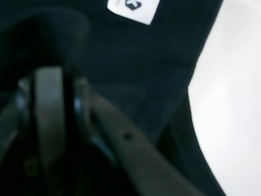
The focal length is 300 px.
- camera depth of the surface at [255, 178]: 9 inches.
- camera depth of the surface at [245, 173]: 9 inches.
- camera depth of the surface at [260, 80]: 10 inches.
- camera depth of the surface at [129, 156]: 3 inches.
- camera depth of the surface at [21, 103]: 4 inches.
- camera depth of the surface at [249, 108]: 9 inches.
